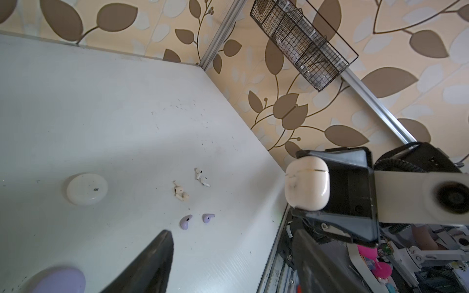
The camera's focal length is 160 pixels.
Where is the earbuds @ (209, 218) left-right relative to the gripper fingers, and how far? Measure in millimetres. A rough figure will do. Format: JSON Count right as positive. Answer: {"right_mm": -55}
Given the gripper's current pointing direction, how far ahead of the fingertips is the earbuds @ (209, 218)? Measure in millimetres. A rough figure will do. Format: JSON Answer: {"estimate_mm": 195}
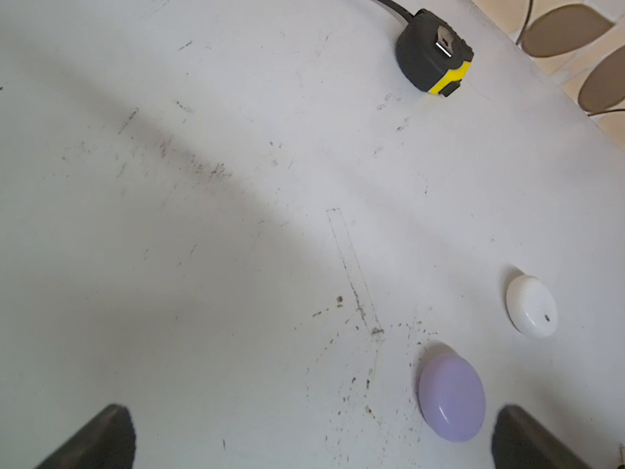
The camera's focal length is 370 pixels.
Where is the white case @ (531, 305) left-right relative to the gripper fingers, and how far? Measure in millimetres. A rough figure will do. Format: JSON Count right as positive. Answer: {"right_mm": 180}
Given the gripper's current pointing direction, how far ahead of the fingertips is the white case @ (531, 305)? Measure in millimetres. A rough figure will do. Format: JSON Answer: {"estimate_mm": 179}
